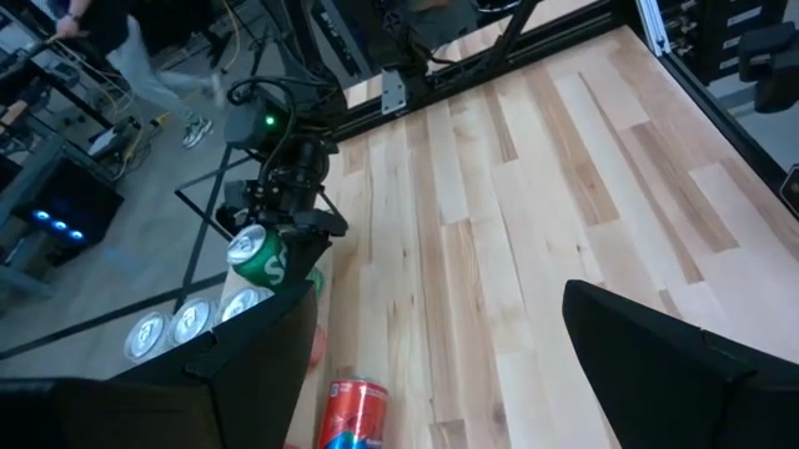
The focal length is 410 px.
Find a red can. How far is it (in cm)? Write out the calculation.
Position in the image: (358, 397)
Opposite edges: (326, 411), (384, 420)
Size in the image = sqrt((384 - 326)**2 + (420 - 411)**2) = 59 px
Physical size ~ 6.1 cm
Distance from the camera = focal length * physical size / size in the image = 410 * 6.1 / 59 = 42.4 cm
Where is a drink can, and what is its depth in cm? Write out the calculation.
Position in the image: (192, 322)
Opposite edges: (168, 331), (216, 306)
Size in the image = sqrt((216 - 168)**2 + (331 - 306)**2) = 54 px
Physical size ~ 5.9 cm
Distance from the camera = focal length * physical size / size in the image = 410 * 5.9 / 54 = 44.8 cm
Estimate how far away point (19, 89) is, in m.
3.198
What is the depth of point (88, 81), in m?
3.751
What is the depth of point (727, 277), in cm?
39.2
